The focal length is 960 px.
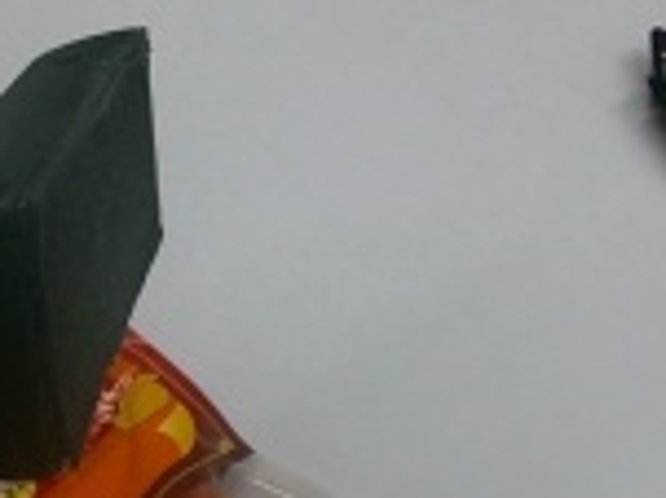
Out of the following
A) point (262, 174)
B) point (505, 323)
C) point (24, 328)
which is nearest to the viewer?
point (24, 328)

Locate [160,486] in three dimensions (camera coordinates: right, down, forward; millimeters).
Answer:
(-36, 50, 212)

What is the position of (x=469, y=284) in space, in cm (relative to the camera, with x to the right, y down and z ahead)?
(3.9, 1.0, 27.8)

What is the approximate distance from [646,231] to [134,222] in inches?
9.25

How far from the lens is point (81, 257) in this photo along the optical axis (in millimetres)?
83

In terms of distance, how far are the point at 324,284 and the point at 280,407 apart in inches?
1.61

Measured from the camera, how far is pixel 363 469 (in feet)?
0.779

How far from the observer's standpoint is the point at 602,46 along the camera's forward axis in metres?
0.361

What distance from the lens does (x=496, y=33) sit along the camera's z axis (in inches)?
14.11

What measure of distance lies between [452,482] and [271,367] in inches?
2.10

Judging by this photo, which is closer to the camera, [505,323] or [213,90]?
[505,323]

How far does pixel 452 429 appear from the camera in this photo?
0.811ft

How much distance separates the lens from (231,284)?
0.877 ft

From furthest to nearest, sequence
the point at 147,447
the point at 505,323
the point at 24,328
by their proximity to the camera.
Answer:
the point at 505,323 → the point at 147,447 → the point at 24,328

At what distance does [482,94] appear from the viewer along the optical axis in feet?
1.091

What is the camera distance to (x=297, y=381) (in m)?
0.250

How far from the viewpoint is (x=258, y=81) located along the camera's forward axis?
322 millimetres

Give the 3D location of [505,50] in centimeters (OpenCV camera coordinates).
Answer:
(6.5, -7.4, 35.2)

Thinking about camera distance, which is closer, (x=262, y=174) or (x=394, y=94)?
(x=262, y=174)

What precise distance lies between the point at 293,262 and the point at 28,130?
0.194 m

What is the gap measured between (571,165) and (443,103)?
0.048 meters

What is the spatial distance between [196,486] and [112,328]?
0.132 m

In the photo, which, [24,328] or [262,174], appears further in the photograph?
[262,174]
